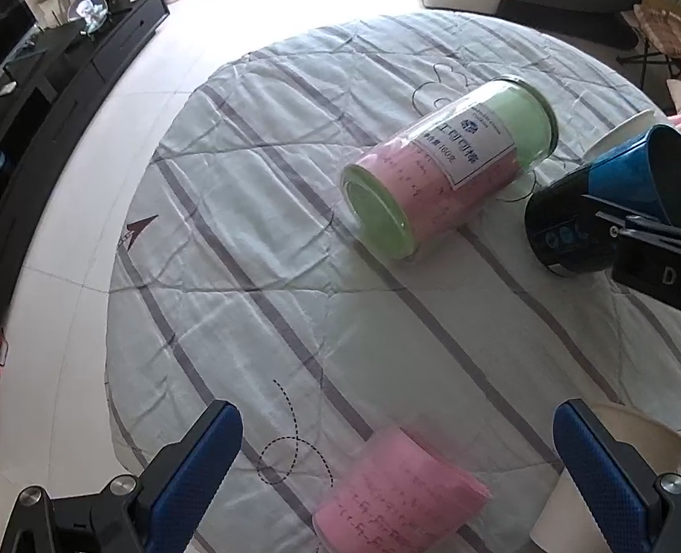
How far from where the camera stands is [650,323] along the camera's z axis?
8.06 inches

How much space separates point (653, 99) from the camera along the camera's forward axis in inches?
43.60

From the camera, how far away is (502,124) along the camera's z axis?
7.48 inches

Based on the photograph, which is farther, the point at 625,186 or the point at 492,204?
the point at 492,204

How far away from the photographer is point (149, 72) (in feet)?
4.288

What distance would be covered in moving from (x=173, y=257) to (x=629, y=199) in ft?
0.857

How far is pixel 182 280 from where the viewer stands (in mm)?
234

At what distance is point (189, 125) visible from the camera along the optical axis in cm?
27.8

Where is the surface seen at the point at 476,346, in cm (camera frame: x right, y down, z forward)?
(7.9, 4.1, 21.1)

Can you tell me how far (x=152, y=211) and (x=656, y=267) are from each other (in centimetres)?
29.1

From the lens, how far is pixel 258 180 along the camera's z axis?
0.254m

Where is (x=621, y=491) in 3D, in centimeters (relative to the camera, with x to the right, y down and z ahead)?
(5.9, 4.7, 5.6)

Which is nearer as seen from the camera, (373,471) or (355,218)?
(373,471)

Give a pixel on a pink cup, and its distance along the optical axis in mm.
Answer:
[401,497], 142 mm

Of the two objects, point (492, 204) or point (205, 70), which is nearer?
point (492, 204)

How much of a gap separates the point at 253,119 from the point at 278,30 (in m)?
1.398

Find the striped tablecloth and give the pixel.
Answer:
(292, 282)

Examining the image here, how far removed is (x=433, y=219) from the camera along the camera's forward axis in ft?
0.616

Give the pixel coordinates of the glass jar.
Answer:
(449, 167)

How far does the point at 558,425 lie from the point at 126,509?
0.117 m
